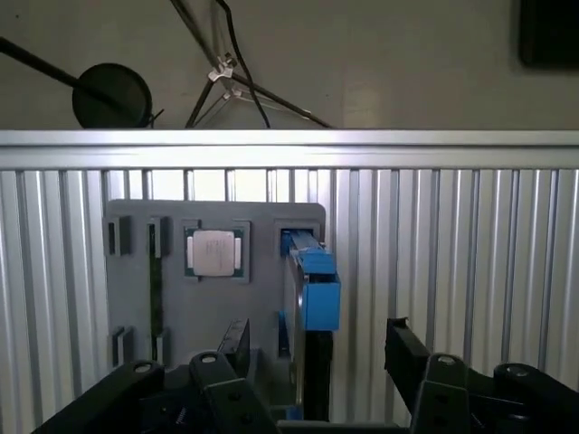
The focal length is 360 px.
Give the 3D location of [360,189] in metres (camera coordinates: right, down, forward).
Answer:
(0.070, -0.032, 0.349)

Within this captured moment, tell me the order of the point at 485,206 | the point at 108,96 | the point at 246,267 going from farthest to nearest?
1. the point at 108,96
2. the point at 485,206
3. the point at 246,267

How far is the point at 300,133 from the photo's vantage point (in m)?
0.340

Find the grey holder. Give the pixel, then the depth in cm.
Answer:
(218, 308), 34.4 cm

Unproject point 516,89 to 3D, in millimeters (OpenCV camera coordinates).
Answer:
(746, -434, 1163)

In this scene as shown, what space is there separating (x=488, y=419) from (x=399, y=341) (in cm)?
4.0

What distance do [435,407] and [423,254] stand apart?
288 mm

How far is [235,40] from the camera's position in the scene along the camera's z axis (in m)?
1.120

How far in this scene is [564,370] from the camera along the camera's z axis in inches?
14.44

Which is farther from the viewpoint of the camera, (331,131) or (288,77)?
(288,77)

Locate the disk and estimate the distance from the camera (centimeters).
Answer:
(317, 289), 19.3 centimeters

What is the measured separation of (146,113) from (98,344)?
0.936 metres

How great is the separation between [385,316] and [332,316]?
18.5 cm

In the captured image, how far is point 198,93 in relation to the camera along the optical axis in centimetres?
114.0

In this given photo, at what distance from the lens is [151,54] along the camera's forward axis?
112.9cm

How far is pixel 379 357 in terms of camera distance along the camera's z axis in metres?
0.360

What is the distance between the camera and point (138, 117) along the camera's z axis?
111.5 cm

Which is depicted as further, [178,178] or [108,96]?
[108,96]

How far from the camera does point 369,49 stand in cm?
114.3
